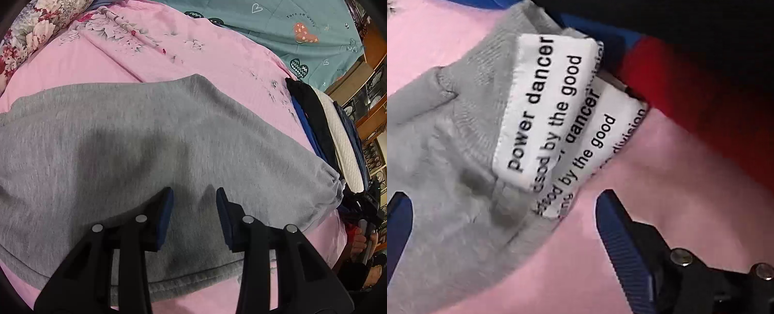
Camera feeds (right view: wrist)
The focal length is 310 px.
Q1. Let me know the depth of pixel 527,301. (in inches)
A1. 5.8 in

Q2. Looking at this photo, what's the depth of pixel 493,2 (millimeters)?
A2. 194 mm

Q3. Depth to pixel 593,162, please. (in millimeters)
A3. 144 mm

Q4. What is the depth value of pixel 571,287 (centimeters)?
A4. 14.1 cm

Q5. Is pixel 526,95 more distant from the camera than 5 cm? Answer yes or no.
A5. yes

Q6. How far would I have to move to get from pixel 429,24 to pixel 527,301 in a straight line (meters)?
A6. 0.228 m

